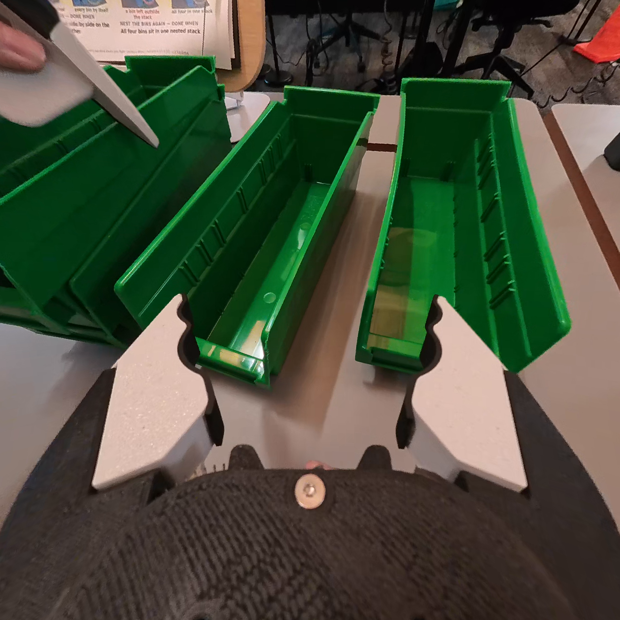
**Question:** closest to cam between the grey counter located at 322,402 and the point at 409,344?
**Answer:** the point at 409,344

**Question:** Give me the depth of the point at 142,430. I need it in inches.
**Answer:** 2.5 inches

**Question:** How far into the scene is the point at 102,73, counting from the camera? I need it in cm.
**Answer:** 15.3 centimetres

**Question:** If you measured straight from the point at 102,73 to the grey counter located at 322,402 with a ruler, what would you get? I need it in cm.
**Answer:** 26.2 centimetres

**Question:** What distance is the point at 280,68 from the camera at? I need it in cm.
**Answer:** 220.0 centimetres

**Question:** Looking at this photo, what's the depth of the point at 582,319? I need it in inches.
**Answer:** 9.5 inches

